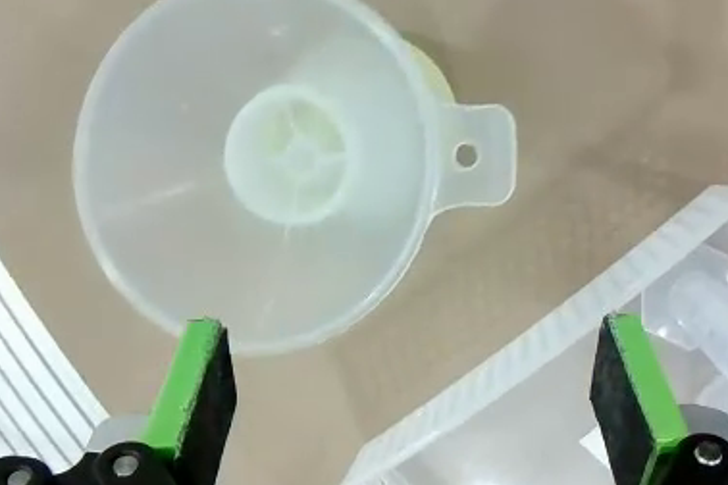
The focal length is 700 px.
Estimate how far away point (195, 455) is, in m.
0.104
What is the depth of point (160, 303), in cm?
18.3
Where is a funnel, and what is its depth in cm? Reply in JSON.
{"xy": [274, 154], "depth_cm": 22.9}
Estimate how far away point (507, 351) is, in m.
0.382
